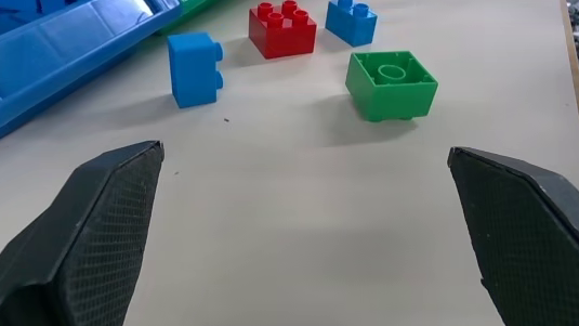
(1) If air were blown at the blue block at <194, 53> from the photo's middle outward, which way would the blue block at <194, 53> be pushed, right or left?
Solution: left
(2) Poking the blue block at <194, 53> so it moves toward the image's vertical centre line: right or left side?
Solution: left
